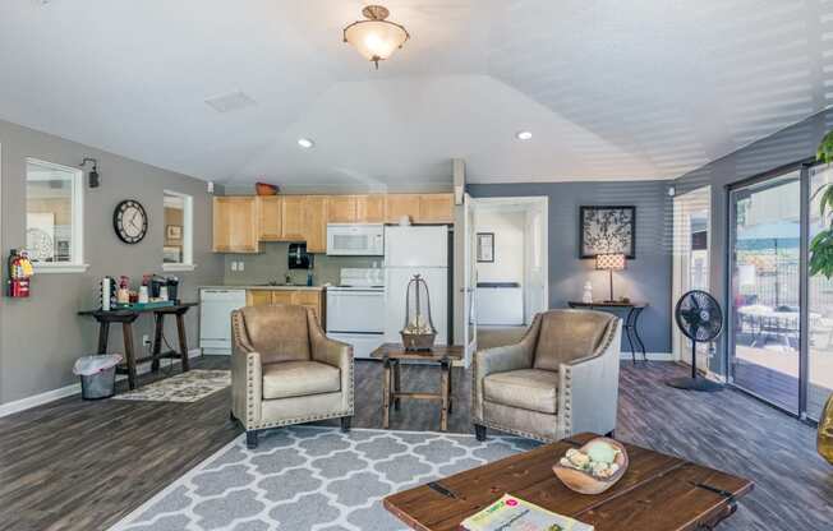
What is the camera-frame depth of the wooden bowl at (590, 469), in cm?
170.9
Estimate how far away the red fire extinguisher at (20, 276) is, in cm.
379.1
